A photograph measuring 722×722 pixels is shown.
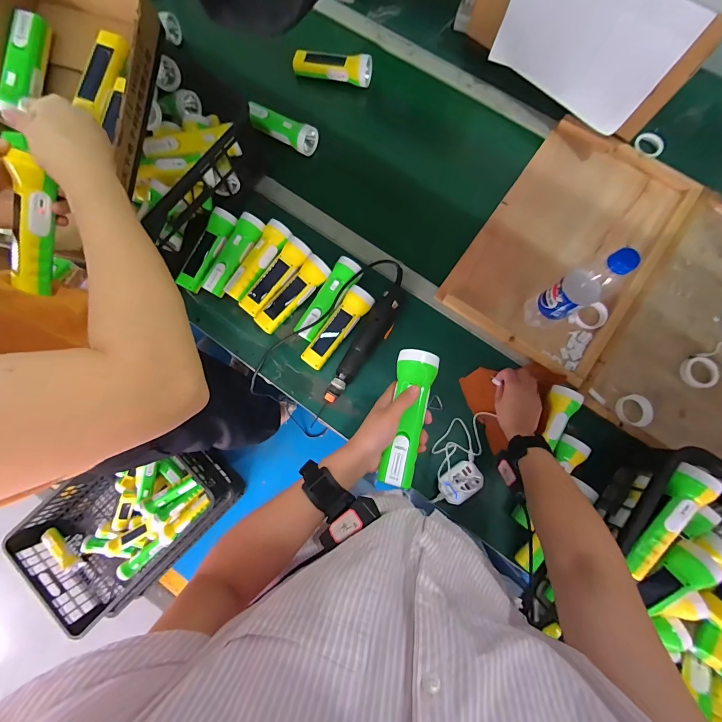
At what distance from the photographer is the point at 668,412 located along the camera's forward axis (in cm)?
65.8

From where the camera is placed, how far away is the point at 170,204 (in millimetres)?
592

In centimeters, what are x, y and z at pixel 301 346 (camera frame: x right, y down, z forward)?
(-11.6, -2.8, 66.4)

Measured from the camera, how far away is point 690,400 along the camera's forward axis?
64.3 centimetres

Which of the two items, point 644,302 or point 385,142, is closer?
point 644,302

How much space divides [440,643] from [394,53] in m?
1.029

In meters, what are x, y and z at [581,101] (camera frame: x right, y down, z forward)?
(0.422, -0.499, 0.659)

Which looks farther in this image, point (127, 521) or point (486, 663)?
point (127, 521)

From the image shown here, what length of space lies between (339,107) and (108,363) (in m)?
0.811

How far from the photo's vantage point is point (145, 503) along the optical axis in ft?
3.577

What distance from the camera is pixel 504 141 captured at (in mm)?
733

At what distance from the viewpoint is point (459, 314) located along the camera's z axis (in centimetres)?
64.1

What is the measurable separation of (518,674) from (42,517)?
153.1cm

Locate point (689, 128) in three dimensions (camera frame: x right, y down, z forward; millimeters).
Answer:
(688, -487, 724)

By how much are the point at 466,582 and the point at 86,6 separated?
935 mm

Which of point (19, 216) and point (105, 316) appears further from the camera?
point (19, 216)

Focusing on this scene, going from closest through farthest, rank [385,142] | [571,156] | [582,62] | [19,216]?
1. [19,216]
2. [582,62]
3. [571,156]
4. [385,142]

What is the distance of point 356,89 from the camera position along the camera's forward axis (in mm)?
778

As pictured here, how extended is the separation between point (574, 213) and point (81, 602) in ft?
6.027

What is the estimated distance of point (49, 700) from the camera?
195 millimetres

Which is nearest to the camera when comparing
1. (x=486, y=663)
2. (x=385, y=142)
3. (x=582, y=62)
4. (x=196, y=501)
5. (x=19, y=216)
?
(x=486, y=663)

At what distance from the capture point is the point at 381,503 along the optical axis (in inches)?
18.48

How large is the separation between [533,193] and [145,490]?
138.3 cm
